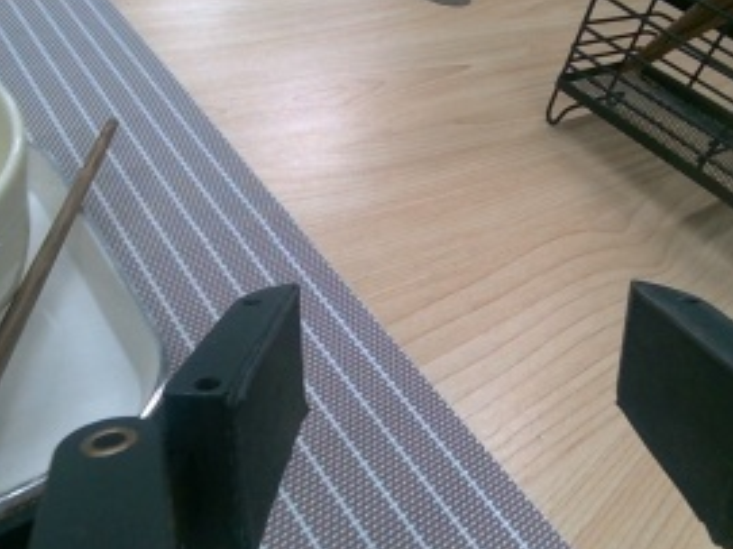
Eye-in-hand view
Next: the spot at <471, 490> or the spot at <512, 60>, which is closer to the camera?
the spot at <471, 490>
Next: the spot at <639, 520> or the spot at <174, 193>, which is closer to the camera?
the spot at <639, 520>
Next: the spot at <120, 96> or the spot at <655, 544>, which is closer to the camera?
the spot at <655, 544>
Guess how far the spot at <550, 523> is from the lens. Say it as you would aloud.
eighteen centimetres
